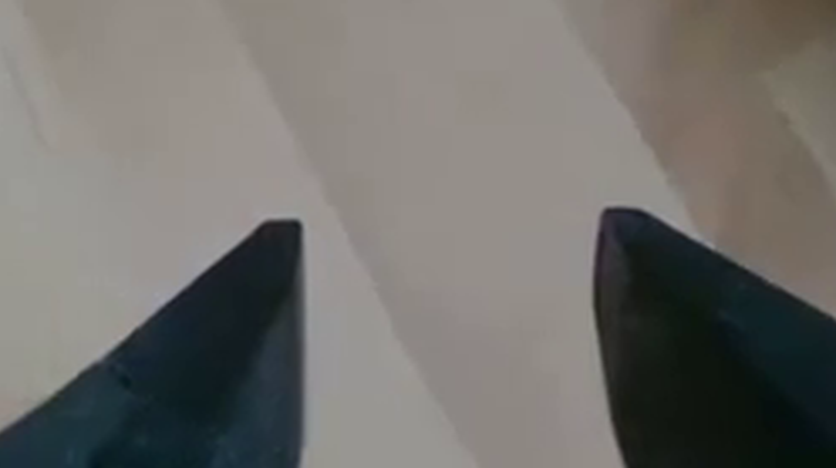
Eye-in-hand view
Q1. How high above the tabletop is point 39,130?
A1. 0.0 cm.

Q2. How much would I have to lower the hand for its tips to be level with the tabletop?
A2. 16.9 cm.

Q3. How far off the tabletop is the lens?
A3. 27.2 cm.

